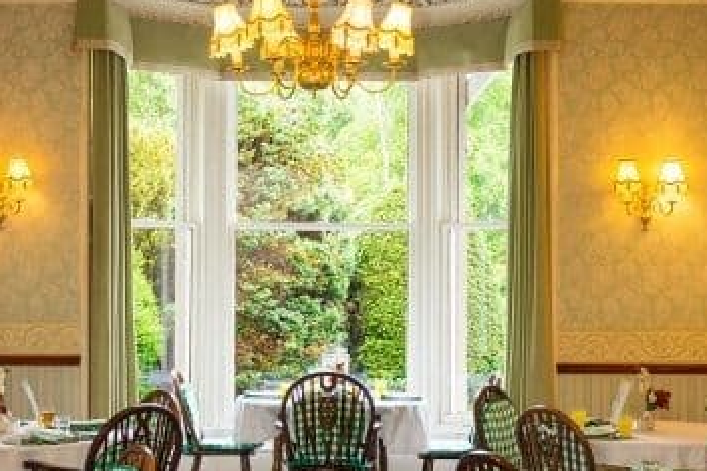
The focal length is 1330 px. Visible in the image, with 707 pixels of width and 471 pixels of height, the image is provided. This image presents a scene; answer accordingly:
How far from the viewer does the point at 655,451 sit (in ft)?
23.3

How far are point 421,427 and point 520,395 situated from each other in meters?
0.73

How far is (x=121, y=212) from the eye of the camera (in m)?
8.96

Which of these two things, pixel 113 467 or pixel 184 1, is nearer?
pixel 113 467

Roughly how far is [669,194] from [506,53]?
5.27 feet

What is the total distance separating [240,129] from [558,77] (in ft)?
8.51

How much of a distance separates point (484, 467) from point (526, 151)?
13.6 feet

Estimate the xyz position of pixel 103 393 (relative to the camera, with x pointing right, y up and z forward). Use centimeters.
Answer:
(-163, -103, 864)

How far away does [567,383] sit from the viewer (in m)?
8.65

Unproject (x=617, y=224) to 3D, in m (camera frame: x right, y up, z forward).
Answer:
(1.71, 0.07, 8.71)

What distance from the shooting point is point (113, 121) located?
8.82 meters

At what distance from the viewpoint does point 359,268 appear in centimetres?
1014

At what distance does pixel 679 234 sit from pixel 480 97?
2016mm

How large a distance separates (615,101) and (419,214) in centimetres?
190

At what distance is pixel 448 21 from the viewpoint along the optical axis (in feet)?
32.6

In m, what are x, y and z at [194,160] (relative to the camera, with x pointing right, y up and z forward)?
(-1.19, 0.56, 9.97)

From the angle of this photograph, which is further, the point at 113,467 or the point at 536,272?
the point at 536,272

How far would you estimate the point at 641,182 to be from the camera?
8637mm

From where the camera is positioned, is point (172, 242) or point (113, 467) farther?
point (172, 242)

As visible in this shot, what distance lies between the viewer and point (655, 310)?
28.5 ft

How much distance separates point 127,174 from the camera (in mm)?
9000
